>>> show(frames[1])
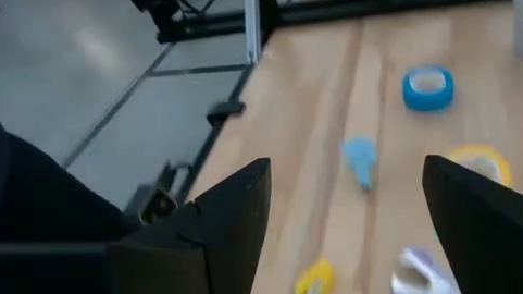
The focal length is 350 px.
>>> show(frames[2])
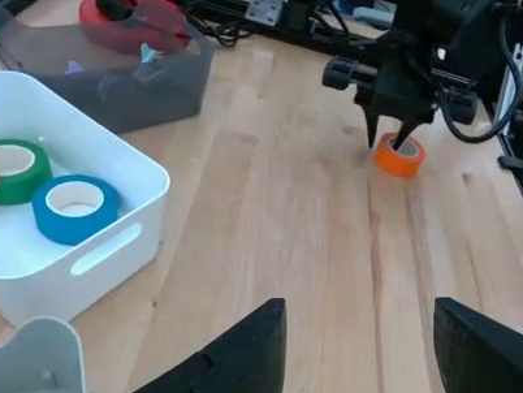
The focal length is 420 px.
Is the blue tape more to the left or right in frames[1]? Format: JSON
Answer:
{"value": "right"}
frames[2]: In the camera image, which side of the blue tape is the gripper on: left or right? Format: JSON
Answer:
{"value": "right"}
